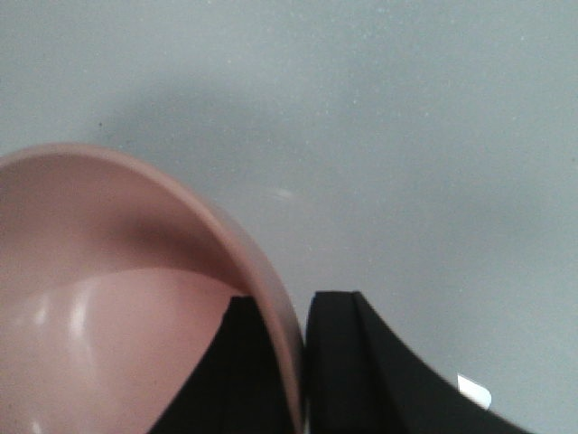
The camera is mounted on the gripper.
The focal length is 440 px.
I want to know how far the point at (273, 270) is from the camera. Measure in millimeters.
181

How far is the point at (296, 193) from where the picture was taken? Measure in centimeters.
19.2

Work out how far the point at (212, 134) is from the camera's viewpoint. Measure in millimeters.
202

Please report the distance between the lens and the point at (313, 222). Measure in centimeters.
19.0

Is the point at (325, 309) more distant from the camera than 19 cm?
nope

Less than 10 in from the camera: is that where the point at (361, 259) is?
yep

